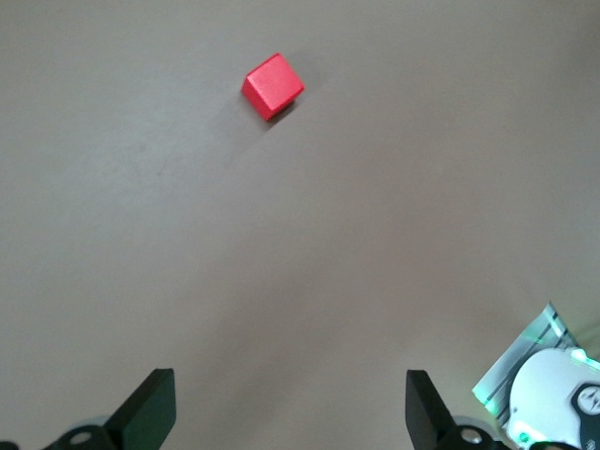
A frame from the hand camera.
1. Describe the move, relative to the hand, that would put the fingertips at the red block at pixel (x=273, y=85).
3.7 cm left, 19.8 cm up and 28.6 cm forward
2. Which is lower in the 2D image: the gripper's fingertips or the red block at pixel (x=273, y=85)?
the gripper's fingertips
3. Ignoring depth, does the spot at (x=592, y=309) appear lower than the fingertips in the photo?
no
